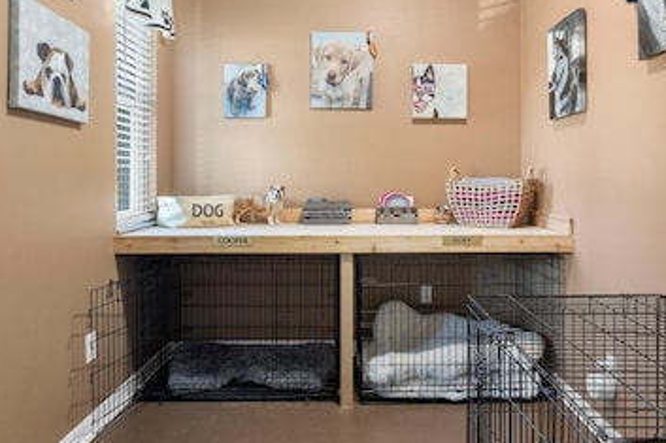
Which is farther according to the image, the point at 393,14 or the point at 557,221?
the point at 393,14

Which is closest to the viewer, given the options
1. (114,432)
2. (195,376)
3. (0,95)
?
(0,95)

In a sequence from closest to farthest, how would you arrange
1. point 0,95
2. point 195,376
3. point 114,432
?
point 0,95
point 114,432
point 195,376

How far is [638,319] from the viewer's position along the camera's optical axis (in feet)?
6.69

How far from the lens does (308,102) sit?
137 inches

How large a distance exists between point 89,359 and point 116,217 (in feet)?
2.22

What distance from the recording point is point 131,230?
9.58 feet

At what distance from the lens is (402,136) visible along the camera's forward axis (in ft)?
11.5

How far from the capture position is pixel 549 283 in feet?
9.70

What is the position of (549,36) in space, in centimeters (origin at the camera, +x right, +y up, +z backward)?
(118, 101, -281)

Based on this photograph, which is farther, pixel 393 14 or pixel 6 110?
pixel 393 14

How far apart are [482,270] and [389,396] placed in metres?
1.06

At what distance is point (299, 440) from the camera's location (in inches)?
97.1

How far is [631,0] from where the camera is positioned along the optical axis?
1955mm

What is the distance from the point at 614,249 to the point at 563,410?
124cm

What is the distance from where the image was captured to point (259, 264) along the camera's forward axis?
355 centimetres

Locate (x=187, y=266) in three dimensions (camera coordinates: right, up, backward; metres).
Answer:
(-0.91, -0.28, -3.57)

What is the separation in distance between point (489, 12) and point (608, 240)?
1.83 metres

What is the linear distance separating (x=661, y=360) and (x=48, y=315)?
2.24 m

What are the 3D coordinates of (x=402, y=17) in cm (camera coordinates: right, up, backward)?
(46, 133, -341)

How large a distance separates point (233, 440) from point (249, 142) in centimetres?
181

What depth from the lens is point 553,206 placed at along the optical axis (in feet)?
9.54
